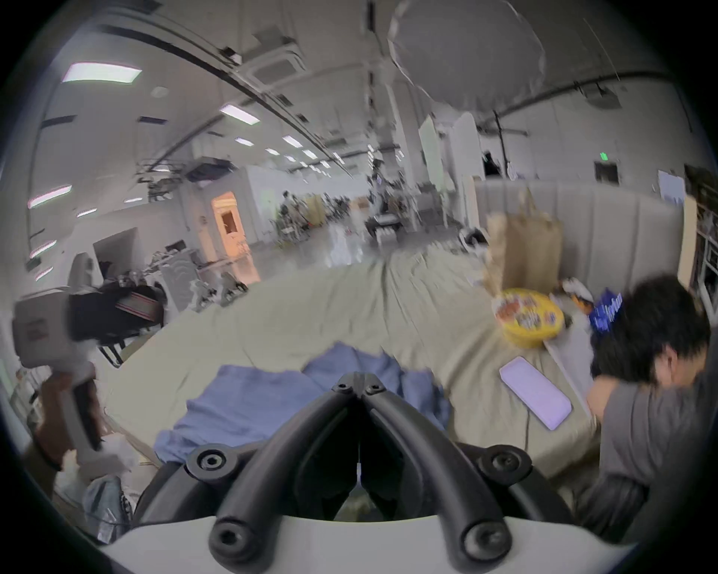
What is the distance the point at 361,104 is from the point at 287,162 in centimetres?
337.6

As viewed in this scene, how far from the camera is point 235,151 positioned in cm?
571.4

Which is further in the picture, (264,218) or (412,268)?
(264,218)

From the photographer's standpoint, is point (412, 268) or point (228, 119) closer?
point (412, 268)

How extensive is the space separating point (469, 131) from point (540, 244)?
266.8cm

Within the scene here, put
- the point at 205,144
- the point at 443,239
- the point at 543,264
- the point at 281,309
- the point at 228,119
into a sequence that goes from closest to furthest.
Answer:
the point at 543,264
the point at 281,309
the point at 443,239
the point at 228,119
the point at 205,144

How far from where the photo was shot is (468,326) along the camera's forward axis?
496 mm

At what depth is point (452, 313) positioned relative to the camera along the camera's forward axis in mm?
560

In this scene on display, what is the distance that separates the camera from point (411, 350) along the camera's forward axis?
471 mm

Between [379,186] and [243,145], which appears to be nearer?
[379,186]

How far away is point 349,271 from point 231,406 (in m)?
0.797

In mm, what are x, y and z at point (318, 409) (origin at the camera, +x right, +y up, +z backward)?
(-16, -48, -74)

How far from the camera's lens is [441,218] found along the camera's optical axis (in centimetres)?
457.8

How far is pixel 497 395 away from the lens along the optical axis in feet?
0.986

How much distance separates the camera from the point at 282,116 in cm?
450.3

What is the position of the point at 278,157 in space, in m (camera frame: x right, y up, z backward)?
(-2.842, 4.584, -6.287)

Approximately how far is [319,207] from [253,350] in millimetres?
7121

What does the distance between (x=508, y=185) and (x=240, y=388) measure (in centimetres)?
120.5

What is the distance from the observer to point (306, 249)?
183.90 inches

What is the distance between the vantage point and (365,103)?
5581mm

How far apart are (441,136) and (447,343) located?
4.452 metres

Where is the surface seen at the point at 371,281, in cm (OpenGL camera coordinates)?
(5.3, 2.3, -88.1)

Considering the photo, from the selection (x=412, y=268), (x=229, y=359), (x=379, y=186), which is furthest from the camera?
(x=379, y=186)
